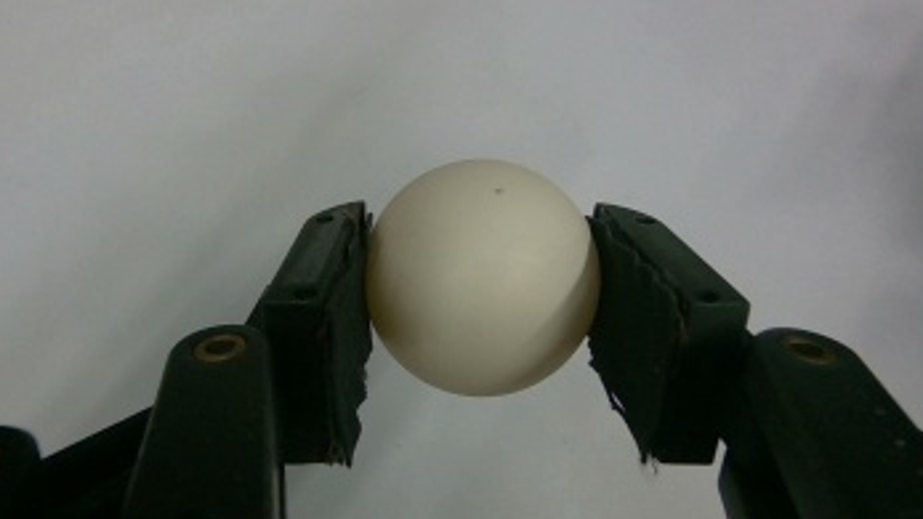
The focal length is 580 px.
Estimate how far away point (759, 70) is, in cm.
22.9
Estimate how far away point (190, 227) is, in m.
0.190
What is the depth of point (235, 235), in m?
0.191
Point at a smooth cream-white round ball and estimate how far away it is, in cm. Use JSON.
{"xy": [482, 259], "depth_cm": 7.8}
